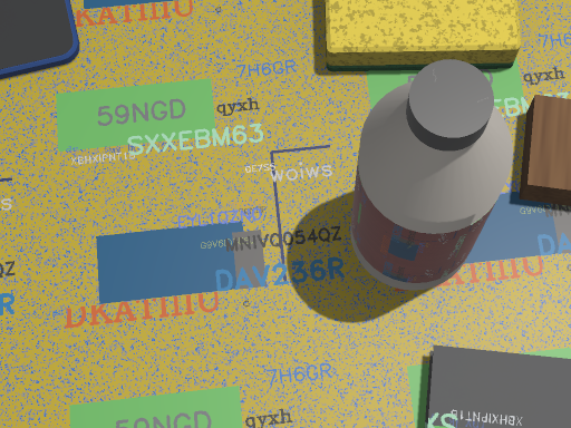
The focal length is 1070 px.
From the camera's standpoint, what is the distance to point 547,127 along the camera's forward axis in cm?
52.0

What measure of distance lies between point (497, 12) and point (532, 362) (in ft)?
0.58

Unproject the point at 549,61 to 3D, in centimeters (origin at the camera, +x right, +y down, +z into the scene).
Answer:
(13.8, -8.0, 55.5)

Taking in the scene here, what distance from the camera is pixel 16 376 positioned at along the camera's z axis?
513 mm

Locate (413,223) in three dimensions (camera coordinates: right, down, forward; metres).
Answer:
(0.050, 0.004, 0.420)

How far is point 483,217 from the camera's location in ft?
1.43

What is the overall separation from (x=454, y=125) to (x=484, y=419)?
0.17 m

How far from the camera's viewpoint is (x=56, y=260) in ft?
1.74

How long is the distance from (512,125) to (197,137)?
6.32 inches

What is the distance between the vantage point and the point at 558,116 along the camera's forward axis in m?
0.52

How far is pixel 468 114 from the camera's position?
1.223 feet

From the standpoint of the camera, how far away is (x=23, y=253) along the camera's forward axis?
53.1 cm

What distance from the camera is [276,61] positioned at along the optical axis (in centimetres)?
55.9

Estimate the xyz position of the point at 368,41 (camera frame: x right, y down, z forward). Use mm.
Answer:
(41, -86, 533)

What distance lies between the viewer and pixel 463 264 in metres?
0.52
